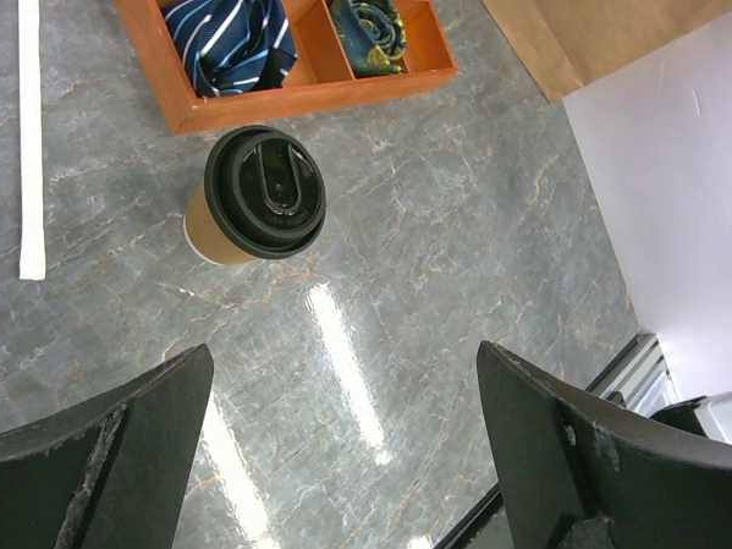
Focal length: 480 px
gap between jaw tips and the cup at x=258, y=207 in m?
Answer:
0.179
